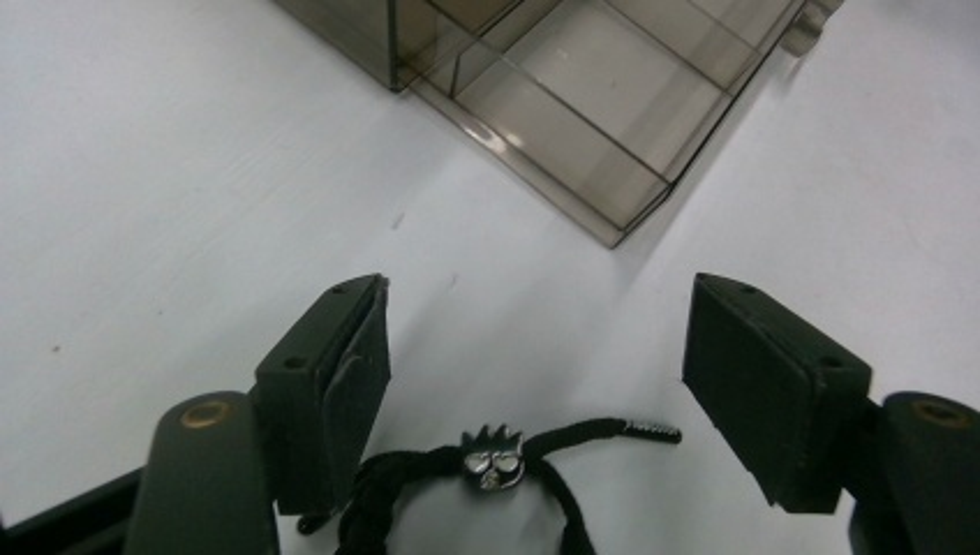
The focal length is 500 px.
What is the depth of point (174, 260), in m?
0.123
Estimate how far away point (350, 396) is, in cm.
7.5
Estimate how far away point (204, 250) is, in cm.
12.5
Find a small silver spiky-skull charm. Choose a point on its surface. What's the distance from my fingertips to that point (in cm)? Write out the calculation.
Where the fingertips would meet: at (535, 306), depth ≈ 11.2 cm
Small silver spiky-skull charm: at (491, 452), depth ≈ 11.1 cm
Ahead = object depth − fingertip depth = 11.1 − 11.2 = -0.1 cm
Right of the fingertips ≈ -1.0 cm
Down from the fingertips ≈ 3.2 cm
Total distance = √(ahead² + right² + down²) = √((-0.1)² + (-1.0)² + 3.2²) = 3.4 cm
